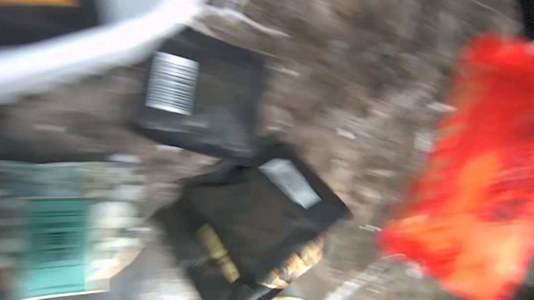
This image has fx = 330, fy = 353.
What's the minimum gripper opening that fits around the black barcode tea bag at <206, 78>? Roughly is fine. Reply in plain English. About 8 cm.
